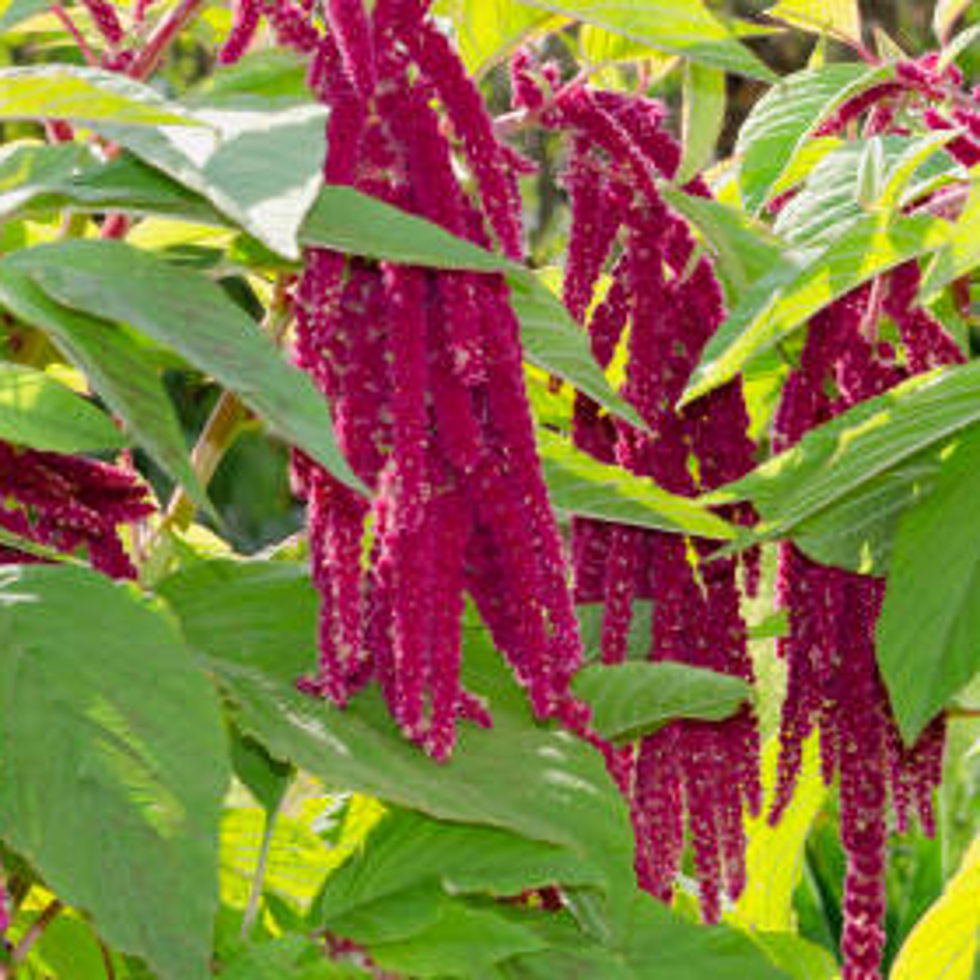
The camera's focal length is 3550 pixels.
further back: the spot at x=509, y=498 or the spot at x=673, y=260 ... spot at x=673, y=260
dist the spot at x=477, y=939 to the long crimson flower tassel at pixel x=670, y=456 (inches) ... 9.3
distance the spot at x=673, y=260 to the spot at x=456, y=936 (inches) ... 10.9
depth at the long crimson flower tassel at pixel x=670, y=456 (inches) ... 52.2
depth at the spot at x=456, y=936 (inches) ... 46.1
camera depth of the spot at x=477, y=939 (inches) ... 46.0
